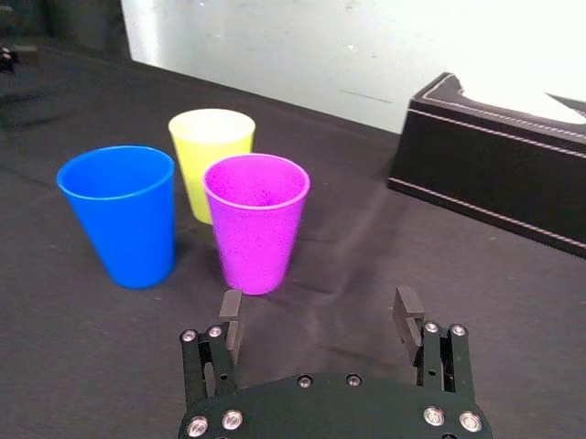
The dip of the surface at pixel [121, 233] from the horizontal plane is 82 degrees.
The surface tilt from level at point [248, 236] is 83 degrees.
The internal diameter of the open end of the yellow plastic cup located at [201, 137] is 2.3 inches.
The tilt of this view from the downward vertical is 53 degrees.
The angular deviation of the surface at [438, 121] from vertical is 0 degrees.
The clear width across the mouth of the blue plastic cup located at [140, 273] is 2.4 inches.
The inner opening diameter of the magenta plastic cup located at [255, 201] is 2.4 inches.
